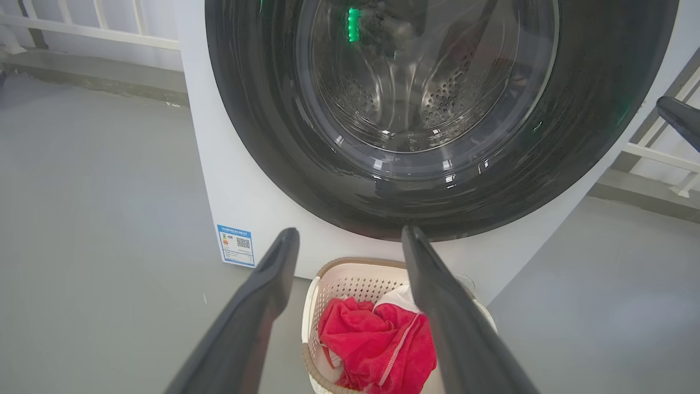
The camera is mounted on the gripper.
nearer to lens (pixel x=271, y=116 / pixel x=186, y=249) - Pixel x=271, y=116.
nearer to lens (pixel x=121, y=152 / pixel x=176, y=266) - Pixel x=176, y=266.
nearer to lens (pixel x=516, y=207 / pixel x=335, y=34) - Pixel x=335, y=34.
camera depth of pixel x=472, y=262 - 50.7 cm.
d(pixel x=121, y=152, pixel x=176, y=266) - 46.7 cm.
Euclidean pixel x=472, y=262–pixel x=186, y=249 - 61.0 cm.
